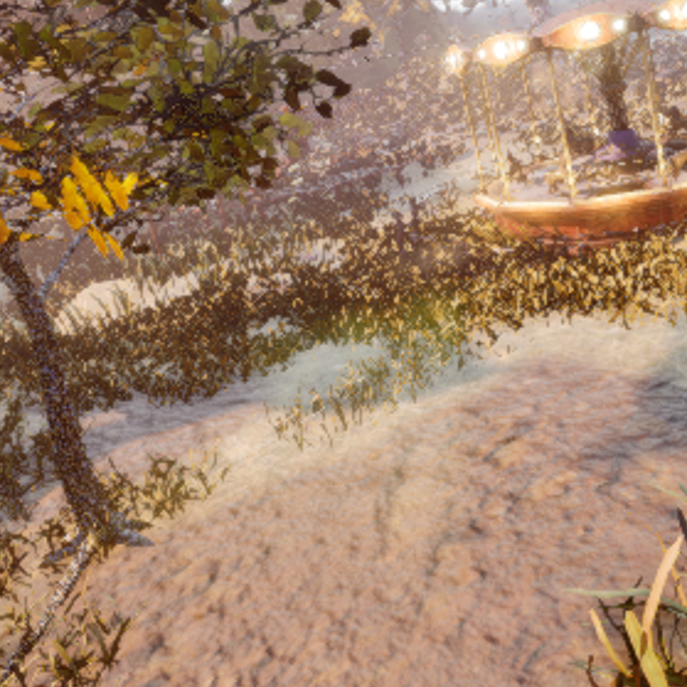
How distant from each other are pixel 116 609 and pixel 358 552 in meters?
1.90

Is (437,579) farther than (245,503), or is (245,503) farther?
(245,503)

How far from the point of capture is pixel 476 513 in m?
6.71

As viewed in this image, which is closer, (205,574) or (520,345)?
(205,574)

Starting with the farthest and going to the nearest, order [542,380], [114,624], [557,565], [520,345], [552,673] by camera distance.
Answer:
[520,345]
[542,380]
[114,624]
[557,565]
[552,673]

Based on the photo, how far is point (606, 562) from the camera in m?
5.68

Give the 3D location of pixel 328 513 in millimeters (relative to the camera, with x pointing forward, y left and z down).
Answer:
(7398, 64, 1421)

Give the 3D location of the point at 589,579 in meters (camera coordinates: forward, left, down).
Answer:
(5.58, -1.73, 1.58)

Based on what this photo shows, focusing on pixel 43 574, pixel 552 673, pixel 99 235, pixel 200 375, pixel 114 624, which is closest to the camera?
pixel 99 235

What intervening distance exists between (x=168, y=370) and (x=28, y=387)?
227 cm

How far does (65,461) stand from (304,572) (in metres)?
2.43

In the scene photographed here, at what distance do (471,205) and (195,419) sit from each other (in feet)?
57.8

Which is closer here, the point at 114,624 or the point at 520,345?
the point at 114,624

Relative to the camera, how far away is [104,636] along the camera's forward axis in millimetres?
6624

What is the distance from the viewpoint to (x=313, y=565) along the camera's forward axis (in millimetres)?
6742

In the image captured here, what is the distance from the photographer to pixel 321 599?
20.7ft

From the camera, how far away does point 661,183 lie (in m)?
16.2

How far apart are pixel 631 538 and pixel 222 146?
4030 millimetres

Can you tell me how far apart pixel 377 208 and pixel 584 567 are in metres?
24.4

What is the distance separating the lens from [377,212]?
26.6 m

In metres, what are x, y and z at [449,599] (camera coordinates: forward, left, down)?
(5.85, -0.79, 1.73)

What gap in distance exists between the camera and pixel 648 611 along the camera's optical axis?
415 centimetres

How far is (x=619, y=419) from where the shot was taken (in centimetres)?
742
